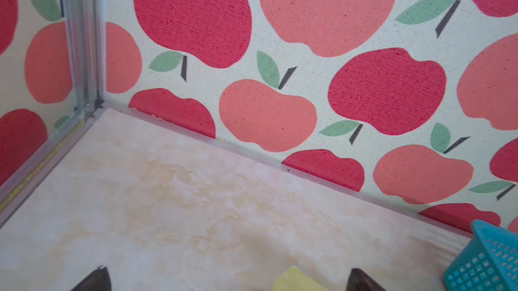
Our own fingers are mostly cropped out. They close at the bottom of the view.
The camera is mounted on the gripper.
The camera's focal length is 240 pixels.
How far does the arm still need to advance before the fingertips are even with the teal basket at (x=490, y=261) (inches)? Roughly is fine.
6 in
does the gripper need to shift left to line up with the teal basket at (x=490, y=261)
no
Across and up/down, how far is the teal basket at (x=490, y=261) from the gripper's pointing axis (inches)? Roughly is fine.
right 14 in, then down 8 in
